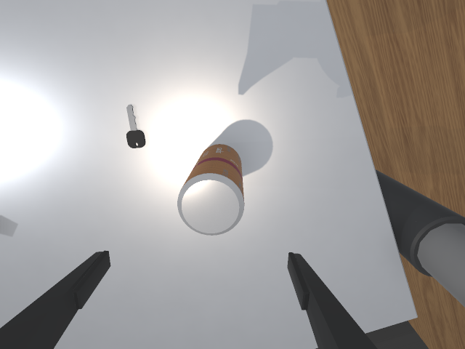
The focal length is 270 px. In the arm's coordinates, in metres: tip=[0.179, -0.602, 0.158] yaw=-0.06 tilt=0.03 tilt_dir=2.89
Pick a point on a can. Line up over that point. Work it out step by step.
Can: pixel (213, 192)
Going straight down, the gripper lands at: (217, 178)
Gap right in the image ≈ -0.003 m
Gap up in the image ≈ -0.011 m
Image right, in the arm's axes = (cos(yaw), sin(yaw)) = (cos(-0.06), sin(-0.06)) = (0.998, -0.060)
Image up, in the arm's axes = (-sin(yaw), cos(yaw)) = (0.060, 0.998)
Move = gap right × image right + gap up × image up = -0.003 × (0.998, -0.060) + (-0.011) × (0.060, 0.998) = (-0.004, -0.011) m
Target = tip + move = (0.179, -0.602) + (-0.004, -0.011) = (0.175, -0.613) m
Length of the move = √((-0.004)² + (-0.011)²) = 0.012 m
Lined up before the move (within 0.02 m)? 0.012 < 0.02, so yes
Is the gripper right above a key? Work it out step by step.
Key: pixel (134, 133)
Going straight down, the gripper lands at: (217, 178)
Gap right in the image ≈ -0.110 m
Gap up in the image ≈ 0.013 m
Image right, in the arm's axes = (cos(yaw), sin(yaw)) = (cos(-0.06), sin(-0.06)) = (0.998, -0.060)
Image up, in the arm's axes = (-sin(yaw), cos(yaw)) = (0.060, 0.998)
Move = gap right × image right + gap up × image up = -0.110 × (0.998, -0.060) + 0.013 × (0.060, 0.998) = (-0.109, 0.020) m
Target = tip + move = (0.179, -0.602) + (-0.109, 0.020) = (0.070, -0.582) m
Length of the move = √((-0.109)² + 0.020²) = 0.111 m
Lined up (within 0.02 m)? 0.111 ≥ 0.02, so no
